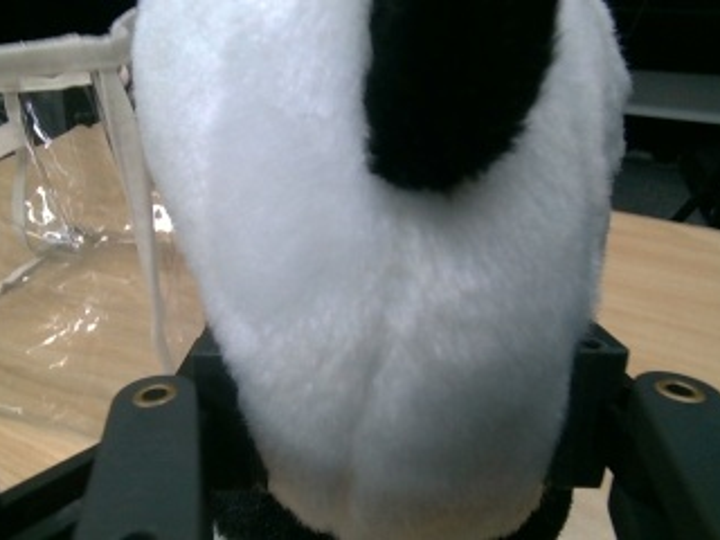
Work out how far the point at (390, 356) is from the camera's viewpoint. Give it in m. Somewhere near 0.061m.
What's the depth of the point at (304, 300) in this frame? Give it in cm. Close to 6.2cm.
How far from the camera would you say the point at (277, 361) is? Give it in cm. About 6.5cm.
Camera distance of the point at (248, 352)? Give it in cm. Around 6.7cm.
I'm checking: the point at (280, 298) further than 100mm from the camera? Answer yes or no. No.
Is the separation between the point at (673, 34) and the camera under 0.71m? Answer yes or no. No.
